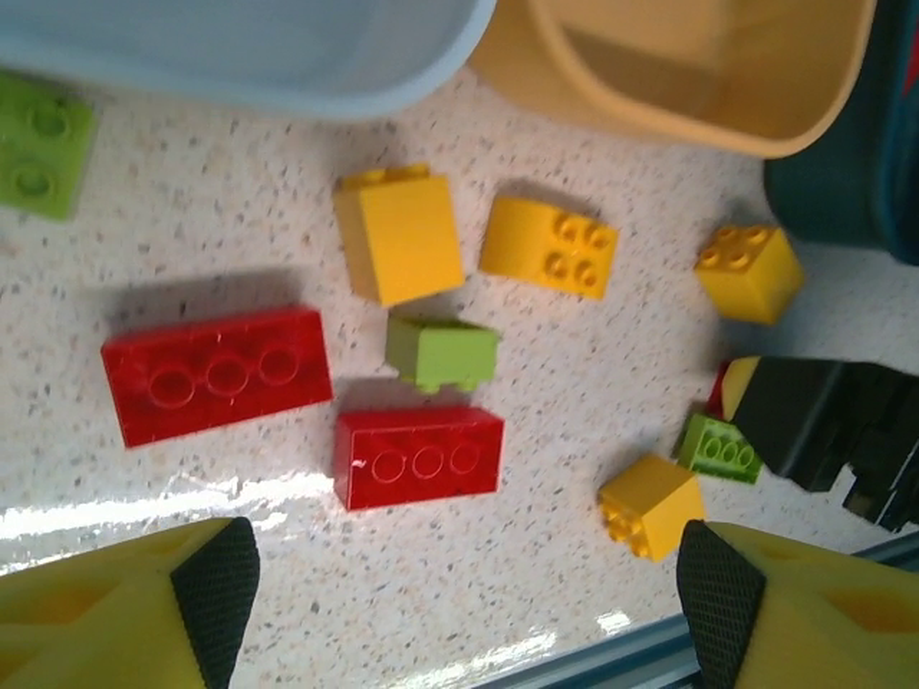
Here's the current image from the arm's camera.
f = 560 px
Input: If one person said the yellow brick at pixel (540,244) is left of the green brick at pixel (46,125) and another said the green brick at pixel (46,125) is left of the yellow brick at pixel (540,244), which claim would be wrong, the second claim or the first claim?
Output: the first claim
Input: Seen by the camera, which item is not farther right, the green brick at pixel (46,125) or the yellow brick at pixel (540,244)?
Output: the green brick
